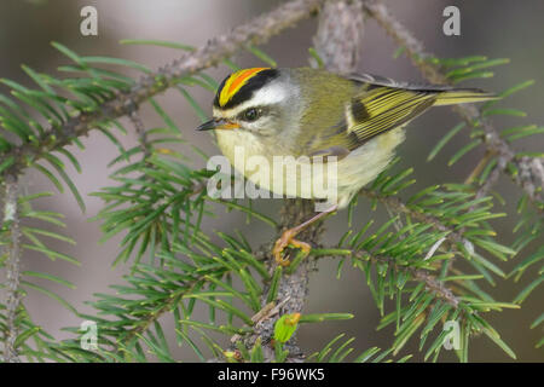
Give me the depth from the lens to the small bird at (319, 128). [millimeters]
About 289 mm.

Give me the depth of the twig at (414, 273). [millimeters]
About 229 mm.

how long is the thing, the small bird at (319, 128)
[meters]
It's about 0.098 m long.

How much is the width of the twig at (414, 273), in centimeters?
0.3 cm wide.

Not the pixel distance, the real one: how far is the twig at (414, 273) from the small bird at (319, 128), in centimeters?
I'd say 7.7 cm.

